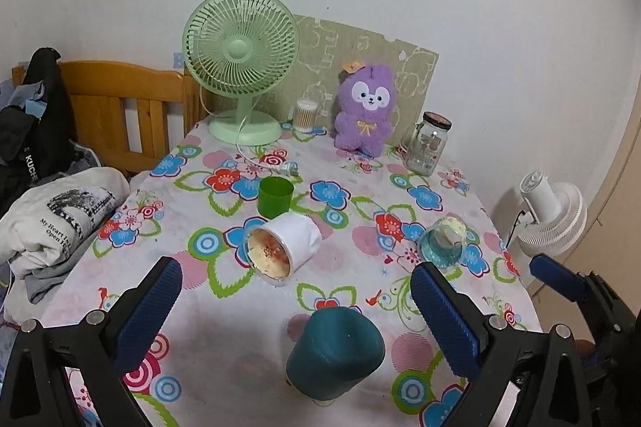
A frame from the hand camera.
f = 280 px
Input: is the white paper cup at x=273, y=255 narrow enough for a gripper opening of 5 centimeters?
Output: no
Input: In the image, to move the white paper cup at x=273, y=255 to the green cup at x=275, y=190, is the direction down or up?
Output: up
